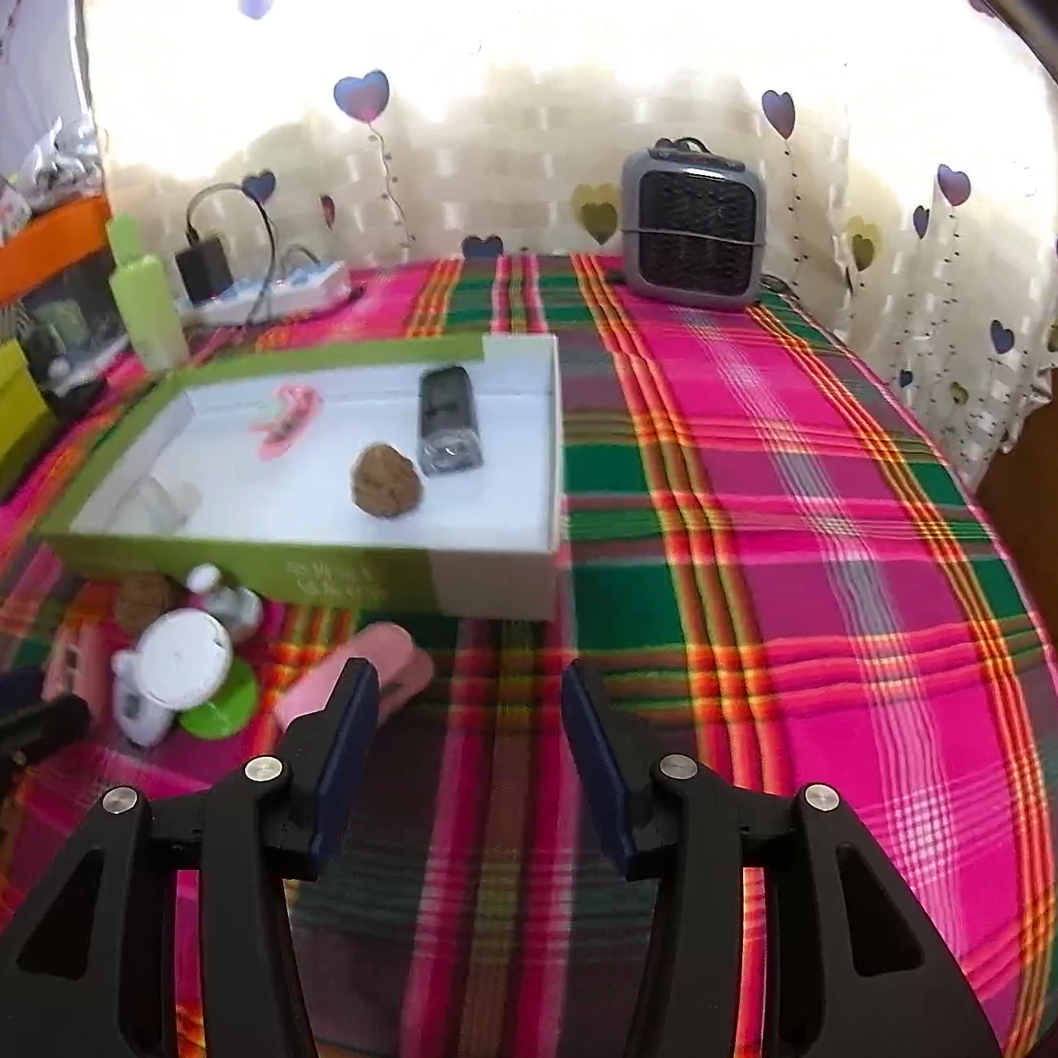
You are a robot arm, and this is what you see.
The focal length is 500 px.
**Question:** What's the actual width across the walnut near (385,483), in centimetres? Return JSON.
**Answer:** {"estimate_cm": 3}

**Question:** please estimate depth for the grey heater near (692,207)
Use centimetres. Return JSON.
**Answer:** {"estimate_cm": 28}

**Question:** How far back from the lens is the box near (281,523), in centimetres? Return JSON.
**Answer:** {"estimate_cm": 21}

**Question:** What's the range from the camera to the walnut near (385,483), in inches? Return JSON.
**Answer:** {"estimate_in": 7}

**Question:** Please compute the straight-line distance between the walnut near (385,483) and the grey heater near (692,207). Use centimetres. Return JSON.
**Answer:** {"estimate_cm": 32}

